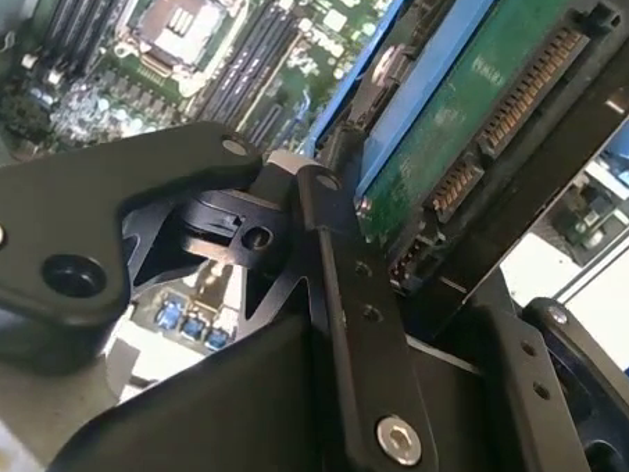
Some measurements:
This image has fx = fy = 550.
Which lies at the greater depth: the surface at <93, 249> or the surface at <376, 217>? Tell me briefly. It would be the surface at <376, 217>.
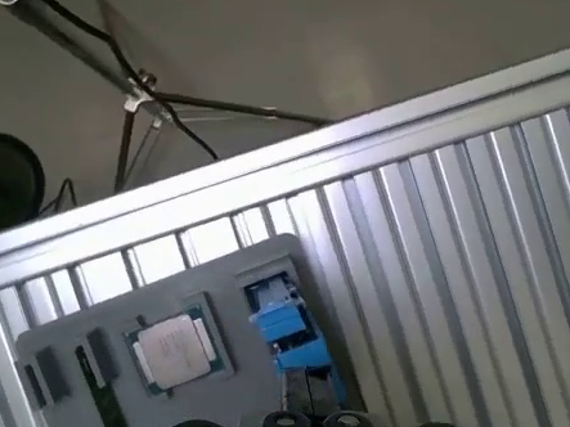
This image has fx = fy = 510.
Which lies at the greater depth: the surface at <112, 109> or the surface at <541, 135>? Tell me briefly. It would be the surface at <112, 109>.
